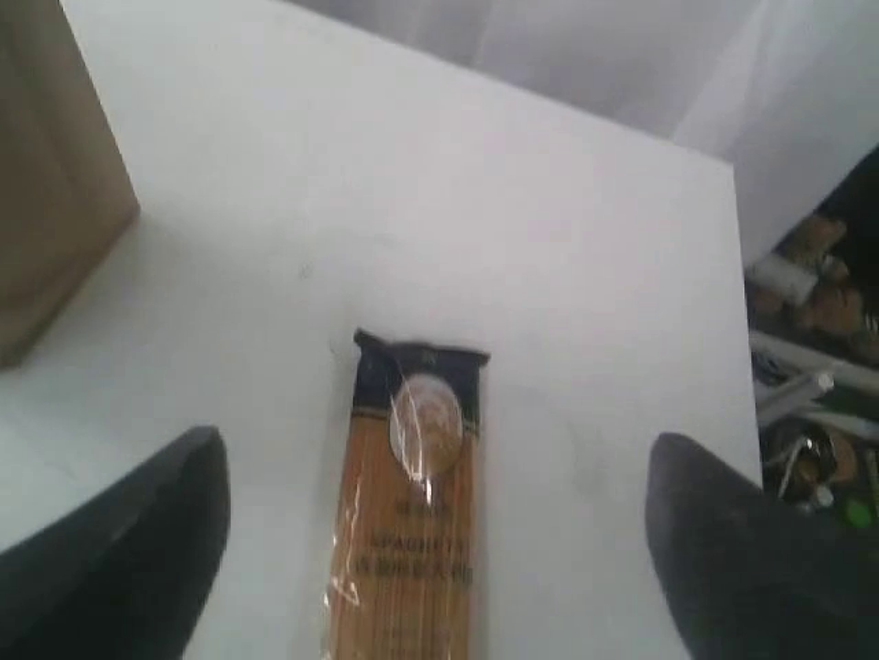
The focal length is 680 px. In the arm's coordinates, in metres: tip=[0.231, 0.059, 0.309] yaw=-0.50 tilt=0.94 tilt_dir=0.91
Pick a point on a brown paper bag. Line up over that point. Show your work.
Brown paper bag: at (69, 200)
Going straight down, the gripper lands at: (298, 651)
Gap right in the image ≈ -0.152 m
Gap up in the image ≈ 0.201 m
Image right, in the arm's axes = (cos(yaw), sin(yaw)) = (cos(-0.50), sin(-0.50)) = (0.878, -0.479)
Image up, in the arm's axes = (-sin(yaw), cos(yaw)) = (0.479, 0.878)
Move = gap right · image right + gap up · image up = -0.152 · (0.878, -0.479) + 0.201 · (0.479, 0.878) = (-0.037, 0.249) m
Target = tip + move = (0.231, 0.059) + (-0.037, 0.249) = (0.194, 0.308) m
Length of the move = √((-0.037)² + 0.249²) = 0.252 m
Lined up already (within 0.02 m)? 0.252 ≥ 0.02, so no
